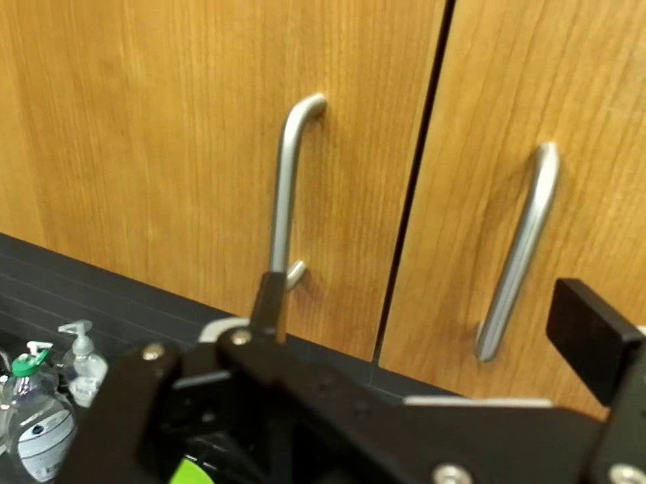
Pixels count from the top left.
point column 112, row 71 range from camera (cm) = 26.6
depth to point column 53, row 202 (cm) = 33.3
point column 492, row 335 depth estimate (cm) = 20.6
measured distance point column 414, row 105 to point column 118, row 112 (cm) = 16.7
point column 393, row 154 camera distance (cm) = 22.4
how much farther point column 118, row 112 is than point column 414, row 105 (cm) = 6.7
camera range to point column 39, row 286 (cm) = 86.4
Euclidean distance point column 53, row 202 to point column 393, row 154 (cm) = 23.8
